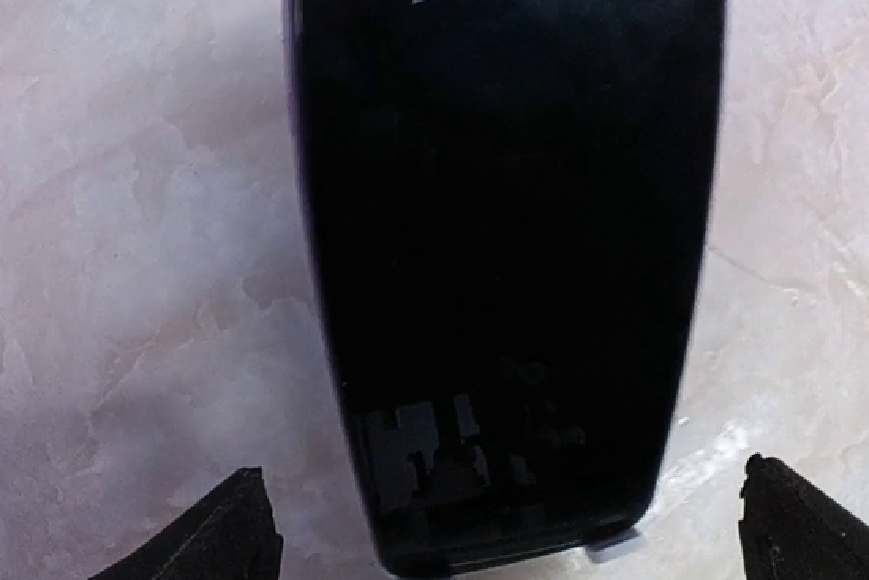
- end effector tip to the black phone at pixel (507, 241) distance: 0.05 m
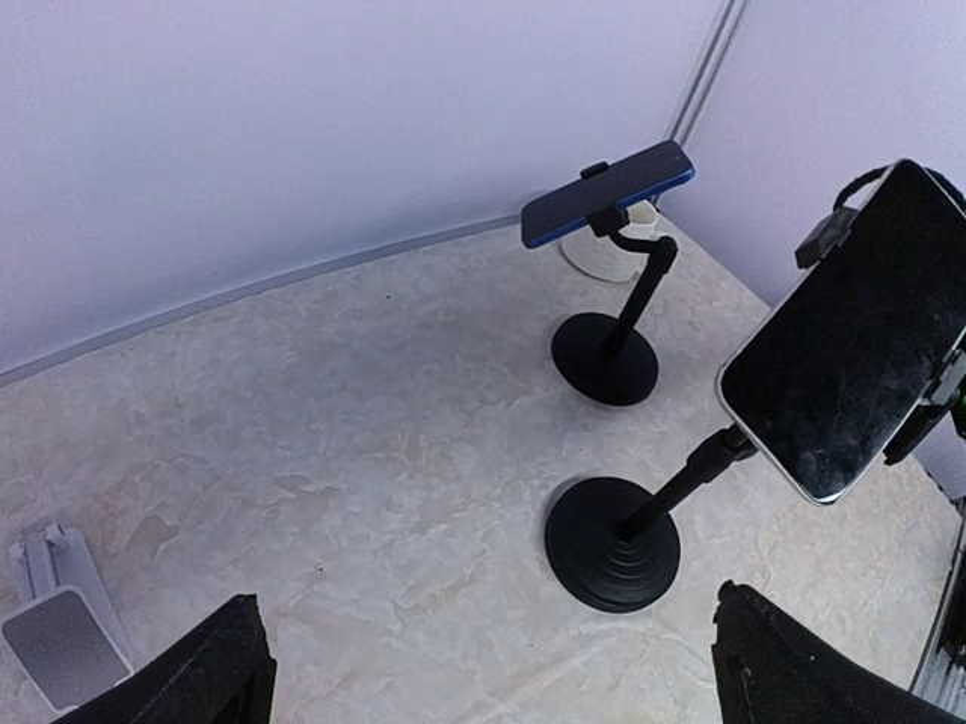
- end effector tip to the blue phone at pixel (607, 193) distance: 0.36 m
